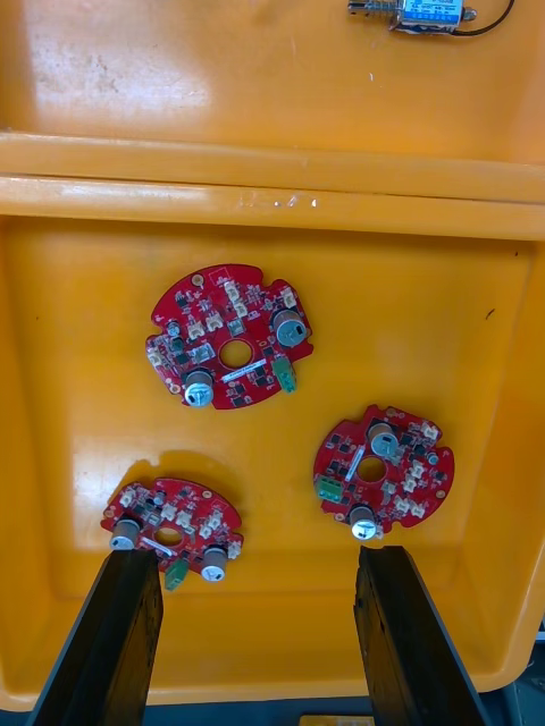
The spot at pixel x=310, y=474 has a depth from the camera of 301 millimeters.
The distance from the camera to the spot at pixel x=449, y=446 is 301 millimeters.
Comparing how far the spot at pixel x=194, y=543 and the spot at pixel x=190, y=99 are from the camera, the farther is the spot at pixel x=194, y=543.
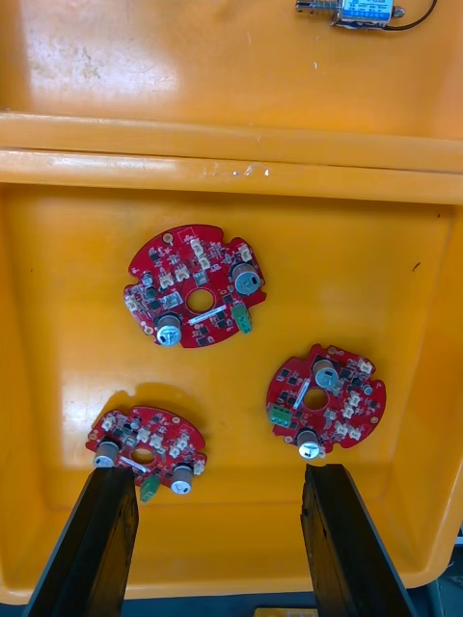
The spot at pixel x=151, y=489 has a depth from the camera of 305 millimeters.
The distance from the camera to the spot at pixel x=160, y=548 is 295 millimeters.
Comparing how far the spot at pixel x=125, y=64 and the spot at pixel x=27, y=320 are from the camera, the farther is the spot at pixel x=27, y=320.
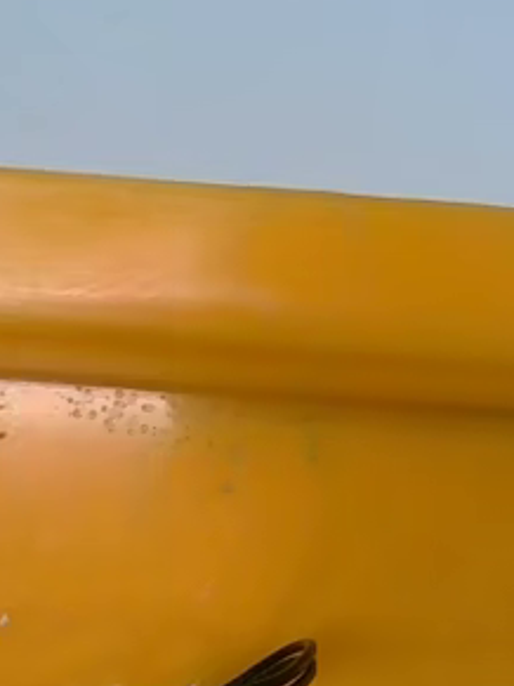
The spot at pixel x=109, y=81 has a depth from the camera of 161 millimeters.
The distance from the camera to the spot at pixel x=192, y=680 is 152 millimeters.
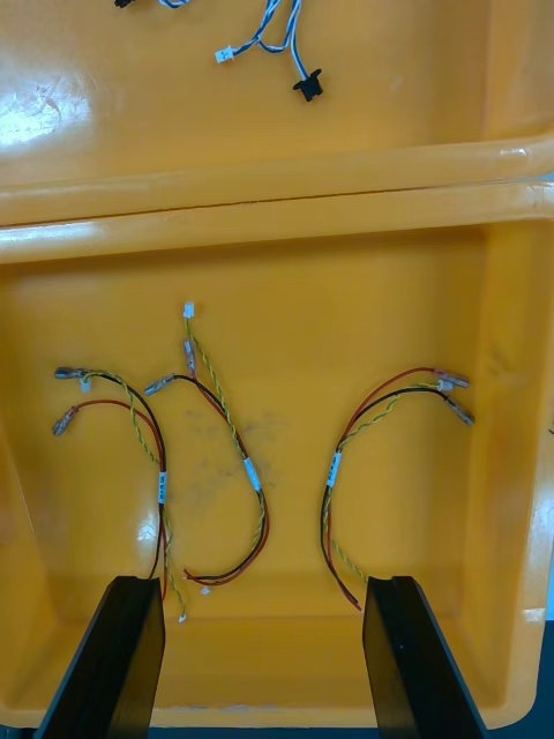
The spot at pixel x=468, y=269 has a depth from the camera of 250 millimeters.
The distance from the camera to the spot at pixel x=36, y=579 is 326 millimeters.
